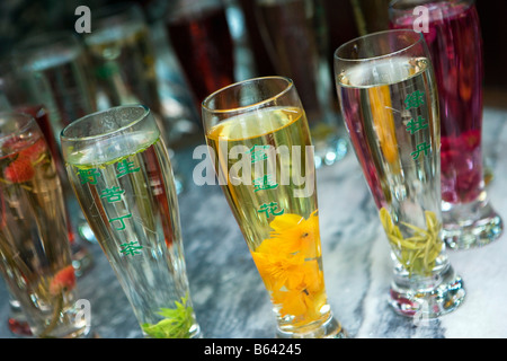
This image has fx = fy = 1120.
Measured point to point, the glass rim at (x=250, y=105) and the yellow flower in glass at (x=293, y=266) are 10.4 cm apart.
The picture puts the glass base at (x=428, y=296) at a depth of 70.4 cm.
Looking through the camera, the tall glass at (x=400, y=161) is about 67.4 cm away.
